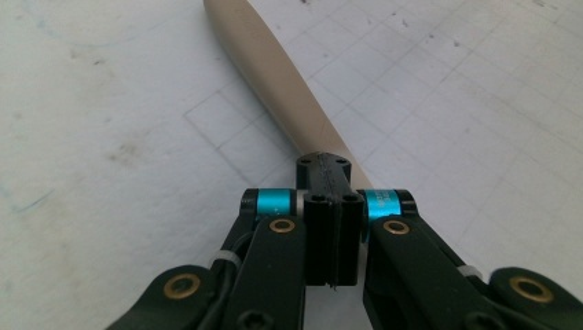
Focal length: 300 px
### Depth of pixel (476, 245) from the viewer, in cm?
11.5

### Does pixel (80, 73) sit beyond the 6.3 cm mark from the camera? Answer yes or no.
yes

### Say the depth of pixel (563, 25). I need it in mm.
176

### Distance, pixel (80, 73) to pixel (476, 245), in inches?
7.5

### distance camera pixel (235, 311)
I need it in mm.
46

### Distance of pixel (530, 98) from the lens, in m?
0.150

